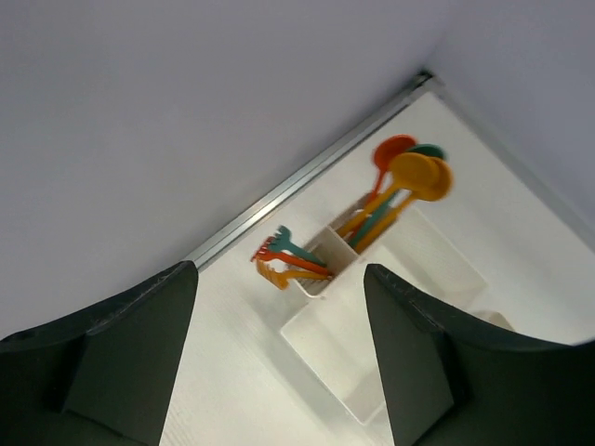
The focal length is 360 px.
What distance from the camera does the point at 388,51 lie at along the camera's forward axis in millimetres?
438

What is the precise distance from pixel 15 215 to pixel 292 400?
0.34m

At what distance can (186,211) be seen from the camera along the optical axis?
15.35 inches

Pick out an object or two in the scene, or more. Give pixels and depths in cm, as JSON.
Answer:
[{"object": "metal edge strip", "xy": [291, 188], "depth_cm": 51.2}, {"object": "wider bin", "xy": [357, 362], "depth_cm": 44.6}]

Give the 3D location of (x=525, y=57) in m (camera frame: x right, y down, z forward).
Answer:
(0.292, -0.216, 0.453)

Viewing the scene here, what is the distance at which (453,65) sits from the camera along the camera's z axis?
54.2cm

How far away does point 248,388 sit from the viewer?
1.407ft

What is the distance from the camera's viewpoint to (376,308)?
132 mm

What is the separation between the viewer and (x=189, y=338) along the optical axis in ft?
1.44

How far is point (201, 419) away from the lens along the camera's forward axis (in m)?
0.41

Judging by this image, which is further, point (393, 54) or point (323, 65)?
point (393, 54)

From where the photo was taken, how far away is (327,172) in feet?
1.70

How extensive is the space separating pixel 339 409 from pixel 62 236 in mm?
350

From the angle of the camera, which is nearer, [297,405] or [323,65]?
[323,65]

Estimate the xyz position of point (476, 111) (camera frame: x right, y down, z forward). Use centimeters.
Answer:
(28.4, -18.2, 56.2)

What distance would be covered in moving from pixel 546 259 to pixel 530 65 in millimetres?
264

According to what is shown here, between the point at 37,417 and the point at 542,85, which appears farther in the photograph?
the point at 542,85

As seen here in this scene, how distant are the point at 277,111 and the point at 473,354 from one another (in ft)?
1.08
